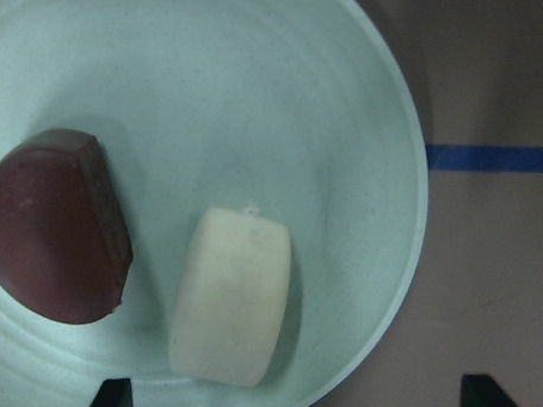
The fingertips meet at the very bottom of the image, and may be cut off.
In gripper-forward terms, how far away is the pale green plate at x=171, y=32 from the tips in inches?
~1.5 inches.

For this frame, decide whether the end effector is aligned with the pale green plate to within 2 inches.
No.

